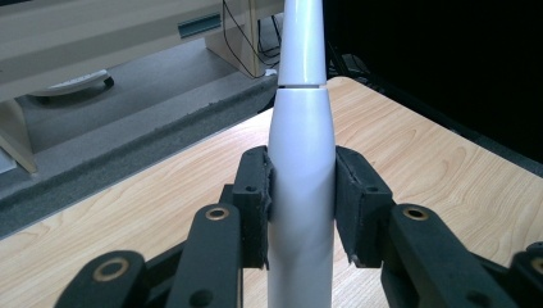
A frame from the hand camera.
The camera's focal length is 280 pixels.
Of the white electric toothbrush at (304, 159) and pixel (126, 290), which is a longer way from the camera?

The white electric toothbrush at (304, 159) sits farther back.

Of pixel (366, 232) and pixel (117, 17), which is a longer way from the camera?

Pixel (117, 17) sits farther back.

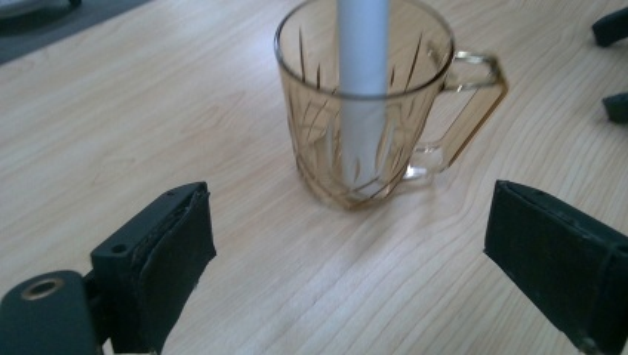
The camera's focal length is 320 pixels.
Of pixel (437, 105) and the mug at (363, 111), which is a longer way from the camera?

Pixel (437, 105) sits farther back.

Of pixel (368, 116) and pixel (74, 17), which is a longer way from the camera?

Pixel (74, 17) sits farther back.

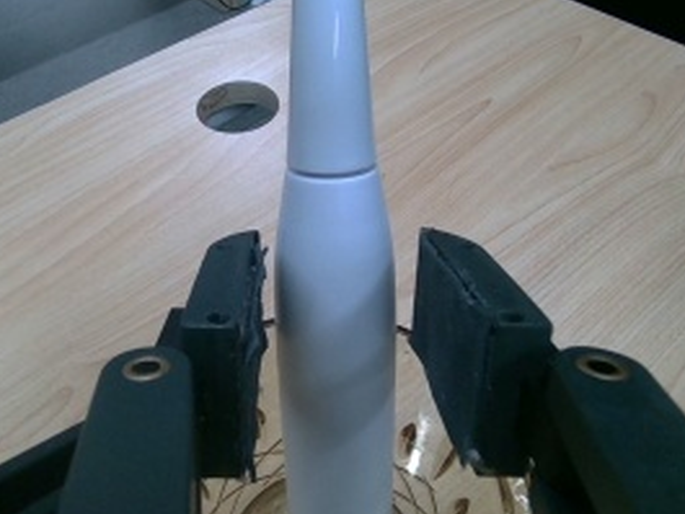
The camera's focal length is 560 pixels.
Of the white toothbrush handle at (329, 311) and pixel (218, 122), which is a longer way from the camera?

Pixel (218, 122) sits farther back.

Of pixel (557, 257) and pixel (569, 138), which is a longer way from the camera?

Pixel (569, 138) sits farther back.

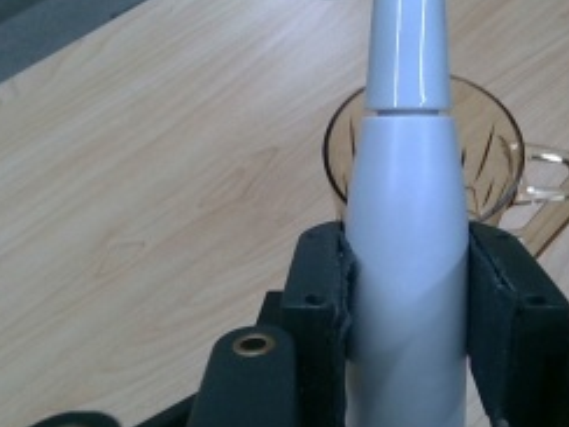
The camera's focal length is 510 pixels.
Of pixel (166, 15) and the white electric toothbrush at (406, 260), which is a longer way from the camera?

Pixel (166, 15) sits farther back.

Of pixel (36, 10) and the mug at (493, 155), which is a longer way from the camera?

Pixel (36, 10) sits farther back.

